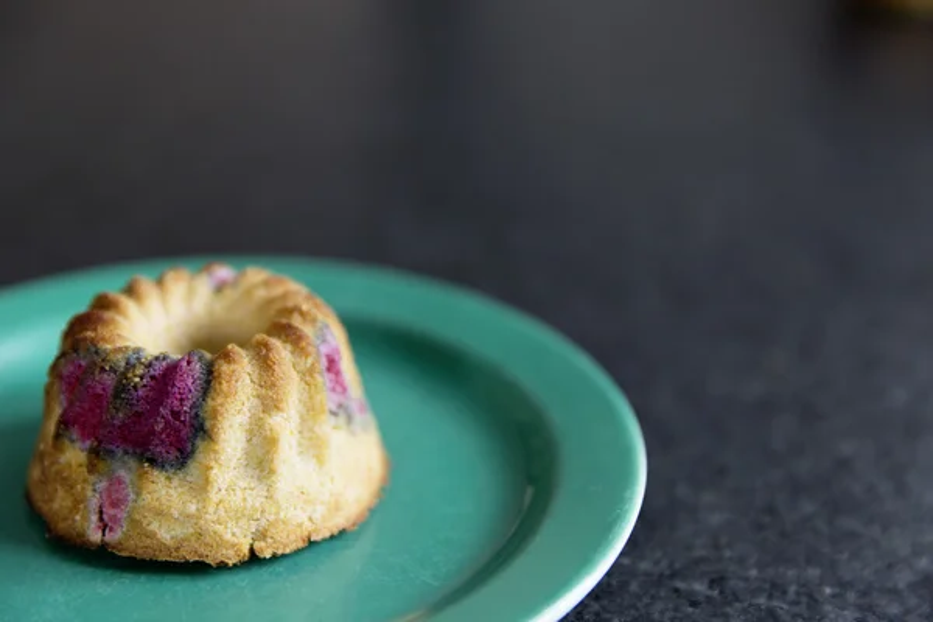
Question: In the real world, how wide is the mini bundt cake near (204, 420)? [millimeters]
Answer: 78

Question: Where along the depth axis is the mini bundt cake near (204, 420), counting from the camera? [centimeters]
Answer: 43.8

